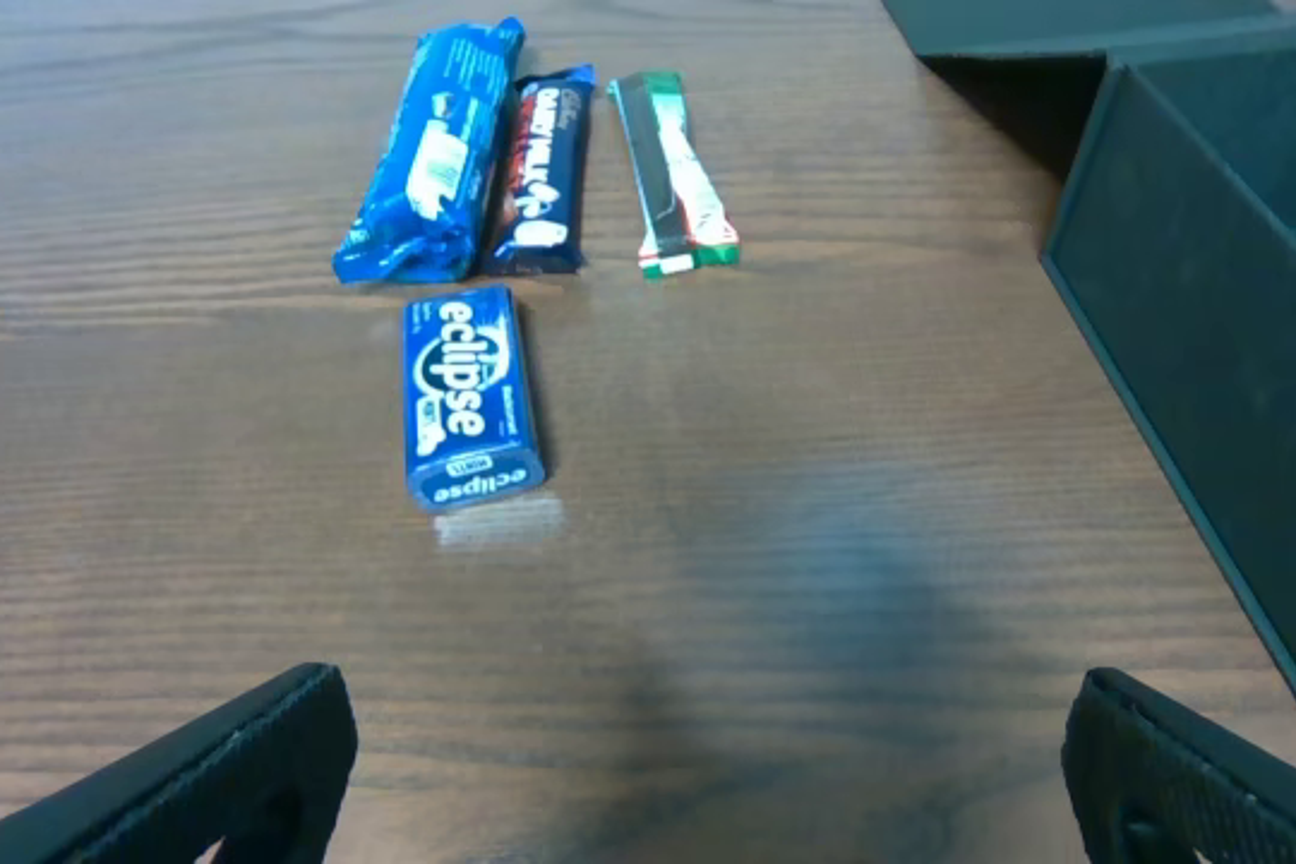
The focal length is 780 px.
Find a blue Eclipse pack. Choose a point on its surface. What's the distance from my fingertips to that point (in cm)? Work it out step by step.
Where the fingertips would meet: at (694, 709), depth ≈ 9.5 cm
Blue Eclipse pack: at (474, 454), depth ≈ 23.4 cm
Ahead = object depth - fingertip depth = 23.4 - 9.5 = 13.9 cm
Right of the fingertips ≈ -6.7 cm
Down from the fingertips ≈ -2.7 cm
Straight-line distance = √(ahead² + right² + down²) = √(13.9² + (-6.7)² + (-2.7)²) = 15.7 cm
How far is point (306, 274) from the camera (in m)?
0.321
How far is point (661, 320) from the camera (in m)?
0.294
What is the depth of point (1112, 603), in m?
0.218
